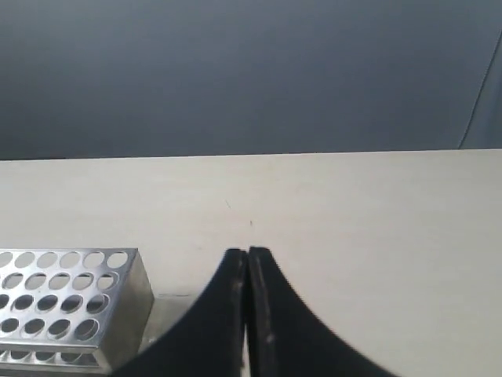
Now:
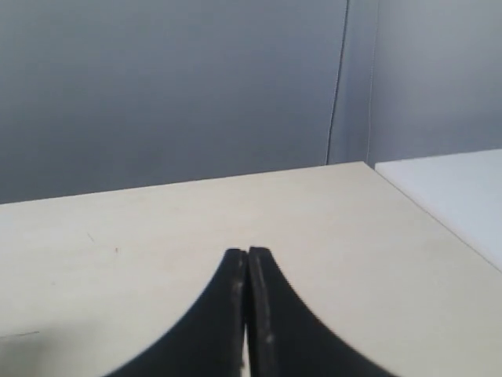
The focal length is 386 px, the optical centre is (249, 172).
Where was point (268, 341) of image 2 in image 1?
on the gripper
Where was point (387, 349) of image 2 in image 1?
out of view
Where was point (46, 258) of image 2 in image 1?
[192, 222]
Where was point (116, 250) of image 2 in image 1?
[250, 223]
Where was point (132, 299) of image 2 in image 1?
hidden
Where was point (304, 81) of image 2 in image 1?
[456, 40]
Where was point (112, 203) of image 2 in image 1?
[244, 171]
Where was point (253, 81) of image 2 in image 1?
[394, 39]
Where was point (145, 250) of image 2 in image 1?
[276, 227]
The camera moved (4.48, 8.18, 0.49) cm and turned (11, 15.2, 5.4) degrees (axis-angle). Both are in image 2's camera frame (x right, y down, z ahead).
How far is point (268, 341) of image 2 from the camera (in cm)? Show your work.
In image 1: it moves with the camera, so can't triangulate
Depth by eye ≈ 7.0 cm
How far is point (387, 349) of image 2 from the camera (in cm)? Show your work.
In image 1: out of view, so can't triangulate
Depth by eye ≈ 36.0 cm
